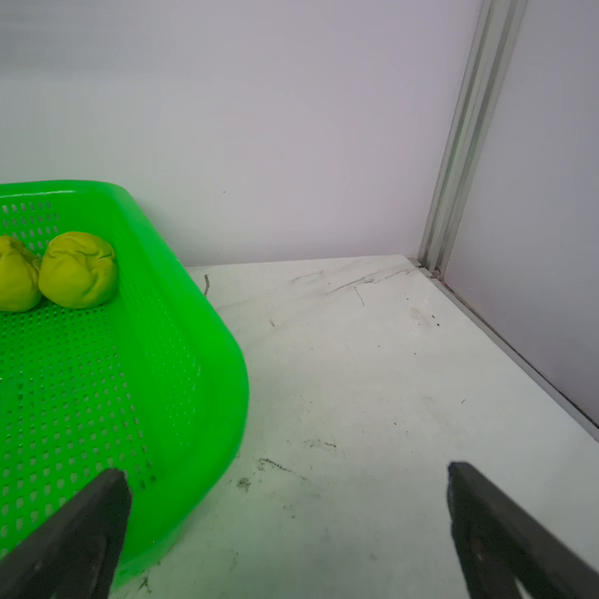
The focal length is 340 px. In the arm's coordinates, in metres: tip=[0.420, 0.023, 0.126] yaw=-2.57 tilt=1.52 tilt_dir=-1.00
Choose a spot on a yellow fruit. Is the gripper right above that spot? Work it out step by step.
Yellow fruit: at (77, 275)
Where the gripper would land: below the picture
Gap right in the picture ≈ -0.176 m
Gap up in the picture ≈ 0.206 m
Picture right, in the arm's axes = (cos(yaw), sin(yaw)) = (cos(-2.57), sin(-2.57)) = (-0.841, -0.541)
Picture up, in the arm's axes = (-sin(yaw), cos(yaw)) = (0.541, -0.841)
Move = gap right * picture right + gap up * picture up = -0.176 * (-0.841, -0.541) + 0.206 * (0.541, -0.841) = (0.259, -0.078) m
Goal = tip + move = (0.420, 0.023) + (0.259, -0.078) = (0.679, -0.055) m
Length of the move = sqrt(0.259^2 + (-0.078)^2) = 0.270 m
Lined up (within 0.02 m)? 0.270 >= 0.02, so no
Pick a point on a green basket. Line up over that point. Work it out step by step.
Green basket: at (114, 385)
Where the gripper would land: below the picture
Gap right in the picture ≈ -0.125 m
Gap up in the picture ≈ 0.134 m
Picture right, in the arm's axes = (cos(yaw), sin(yaw)) = (cos(-2.57), sin(-2.57)) = (-0.841, -0.541)
Picture up, in the arm's axes = (-sin(yaw), cos(yaw)) = (0.541, -0.841)
Move = gap right * picture right + gap up * picture up = -0.125 * (-0.841, -0.541) + 0.134 * (0.541, -0.841) = (0.178, -0.045) m
Goal = tip + move = (0.420, 0.023) + (0.178, -0.045) = (0.598, -0.022) m
Length of the move = sqrt(0.178^2 + (-0.045)^2) = 0.184 m
Lined up to begin with (within 0.02 m)? 0.184 >= 0.02, so no
